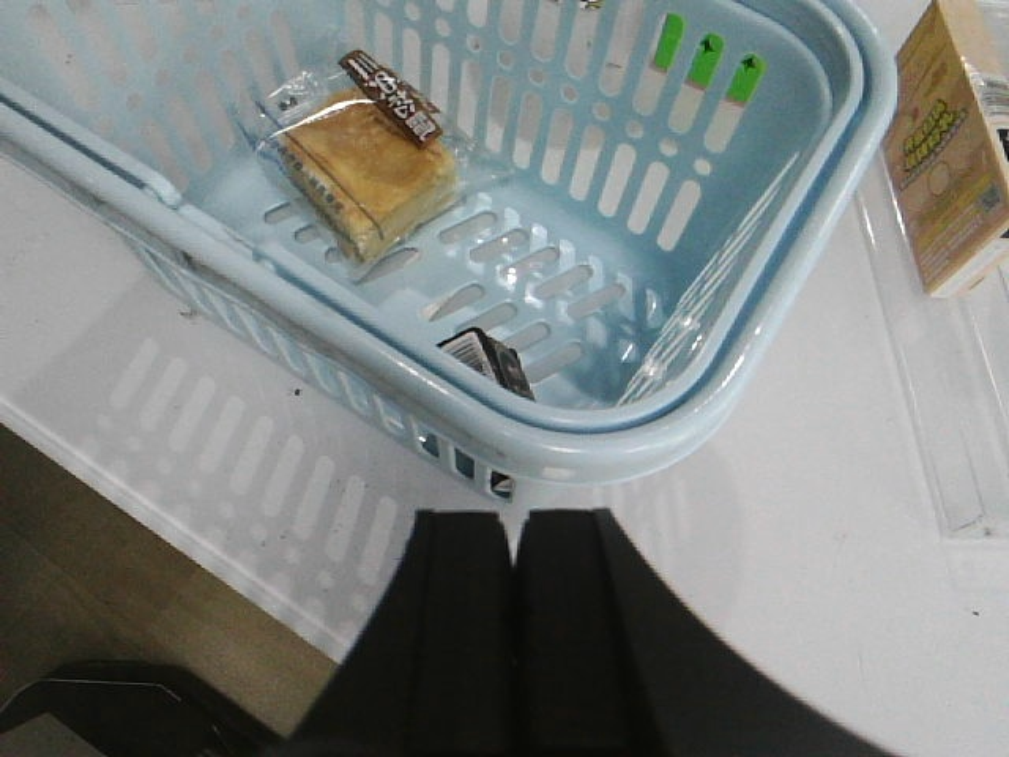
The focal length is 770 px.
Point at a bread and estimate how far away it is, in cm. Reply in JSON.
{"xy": [376, 185], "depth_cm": 40.8}
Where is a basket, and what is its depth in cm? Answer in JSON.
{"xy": [688, 142], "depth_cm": 37.0}
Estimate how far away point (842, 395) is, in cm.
43.3
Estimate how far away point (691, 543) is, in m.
0.391
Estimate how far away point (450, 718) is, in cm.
7.3
